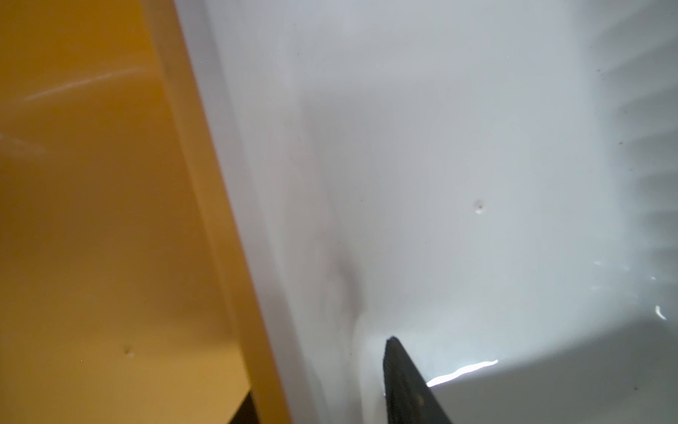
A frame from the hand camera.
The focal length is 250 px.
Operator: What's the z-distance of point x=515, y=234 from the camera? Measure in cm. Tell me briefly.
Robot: The distance from the camera to point x=515, y=234 is 10.9 centimeters.
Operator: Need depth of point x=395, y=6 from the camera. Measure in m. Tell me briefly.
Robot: Looking through the camera, point x=395, y=6 is about 0.102 meters away.
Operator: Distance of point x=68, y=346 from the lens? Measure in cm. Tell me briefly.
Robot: Point x=68, y=346 sits 11.0 centimeters from the camera.
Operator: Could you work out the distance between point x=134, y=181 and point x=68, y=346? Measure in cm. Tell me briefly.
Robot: From point x=134, y=181 to point x=68, y=346 it is 7.3 centimeters.
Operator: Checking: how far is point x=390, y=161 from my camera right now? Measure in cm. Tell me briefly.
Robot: The estimated depth of point x=390, y=161 from the camera is 10.7 centimeters.
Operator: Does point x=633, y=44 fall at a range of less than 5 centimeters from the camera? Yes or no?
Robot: no
